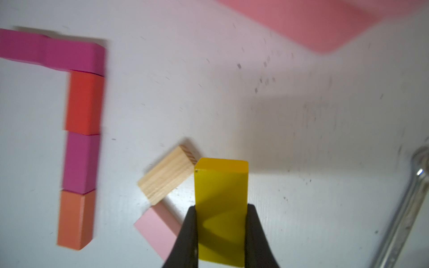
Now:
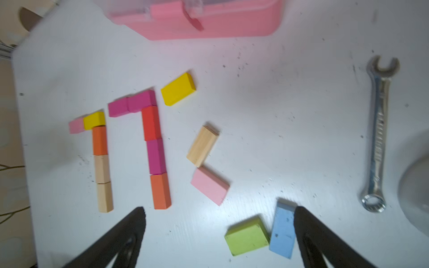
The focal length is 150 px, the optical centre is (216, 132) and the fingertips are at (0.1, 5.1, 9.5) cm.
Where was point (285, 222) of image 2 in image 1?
out of view
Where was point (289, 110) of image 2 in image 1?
[307, 169]
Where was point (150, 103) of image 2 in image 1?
[92, 69]
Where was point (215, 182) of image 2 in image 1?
[173, 232]
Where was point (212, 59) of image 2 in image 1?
[225, 46]
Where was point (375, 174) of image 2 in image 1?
out of view
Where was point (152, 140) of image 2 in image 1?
[79, 134]
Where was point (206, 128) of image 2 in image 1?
[183, 150]
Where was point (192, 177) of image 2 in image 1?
[140, 217]
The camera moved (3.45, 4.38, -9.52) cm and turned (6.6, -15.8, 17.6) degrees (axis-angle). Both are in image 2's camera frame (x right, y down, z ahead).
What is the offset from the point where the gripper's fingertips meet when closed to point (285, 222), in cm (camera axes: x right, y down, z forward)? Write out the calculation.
In image 1: out of view, so can't triangulate
Estimated depth ≈ 20.2 cm
Right of the camera ≈ 9.2 cm
Down from the camera ≈ 11.4 cm
Offset = (right, down, depth) - fingertips = (9.2, 11.4, 20.2) - (0.1, 5.1, 9.5) = (9.1, 6.3, 10.7) cm
Between the fingers? no
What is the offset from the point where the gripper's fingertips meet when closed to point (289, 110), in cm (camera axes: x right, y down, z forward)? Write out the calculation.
In image 1: (307, 169)
Lens distortion: small
Corrected for the turn = (307, 169) rotated by (-6.6, 15.8, -17.6) degrees = (394, 154)
Shift in x = 394 - 289 = 105 px
Pixels from centre = 394 - 216 = 178 px
Depth = (focal length × move right - pixels from centre × move ahead) / shift = (150 × 3.45 - 178 × (-9.52)) / 105 = (517.5 - (-1694.56)) / 105 = 2212.06 / 105 = 21.1 cm
Right of the camera ≈ 10.1 cm
Down from the camera ≈ -2.8 cm
Offset = (right, down, depth) - fingertips = (10.1, -2.8, 21.1) - (0.1, 5.1, 9.5) = (10.0, -7.9, 11.6) cm
Between the fingers? no
